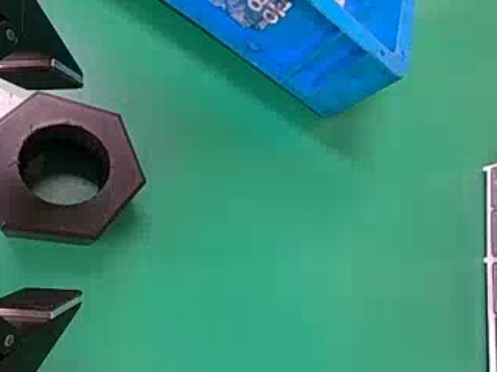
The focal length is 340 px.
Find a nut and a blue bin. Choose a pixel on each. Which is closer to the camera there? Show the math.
Nut: at (50, 121), depth ~ 19.7 cm
Blue bin: at (330, 45), depth ~ 30.4 cm
Comparison: 19.7 < 30.4
Answer: nut
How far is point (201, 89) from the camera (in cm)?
32.1
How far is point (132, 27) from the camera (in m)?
0.299
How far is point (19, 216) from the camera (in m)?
0.179
